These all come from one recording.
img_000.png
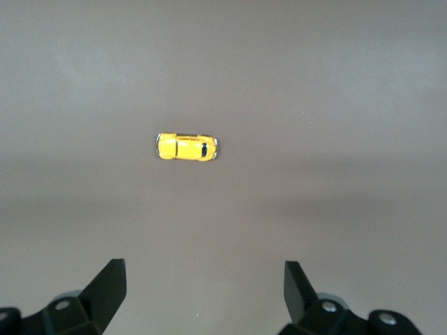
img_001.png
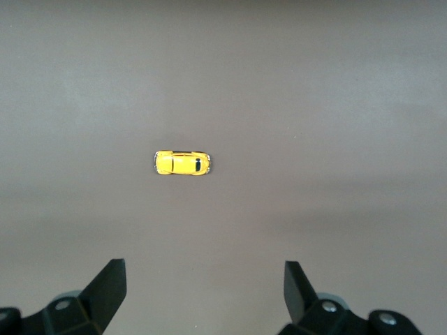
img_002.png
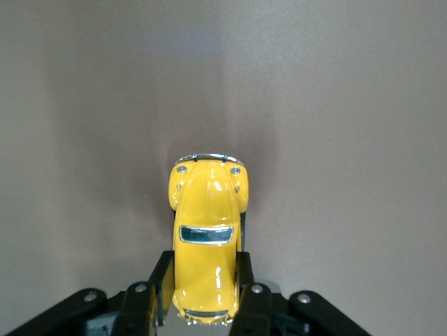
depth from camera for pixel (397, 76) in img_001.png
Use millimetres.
530 mm.

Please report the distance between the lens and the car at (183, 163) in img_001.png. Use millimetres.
522 mm.

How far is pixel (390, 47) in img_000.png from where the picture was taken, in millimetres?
471 mm.

